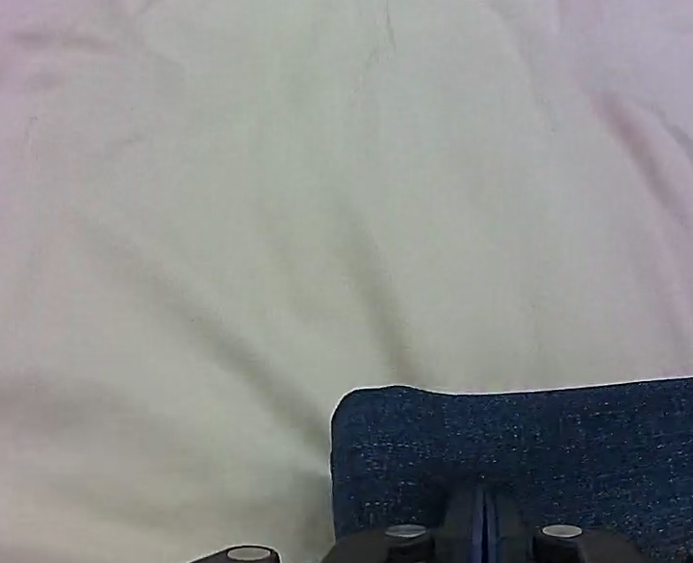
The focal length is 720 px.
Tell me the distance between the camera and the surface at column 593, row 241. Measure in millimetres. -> 236
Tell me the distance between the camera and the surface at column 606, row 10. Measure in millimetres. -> 328
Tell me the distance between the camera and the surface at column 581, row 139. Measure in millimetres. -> 266
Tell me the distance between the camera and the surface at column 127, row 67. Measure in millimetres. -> 267
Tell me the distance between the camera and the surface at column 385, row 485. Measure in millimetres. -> 149
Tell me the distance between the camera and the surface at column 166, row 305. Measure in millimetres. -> 209
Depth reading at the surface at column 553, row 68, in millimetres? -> 293
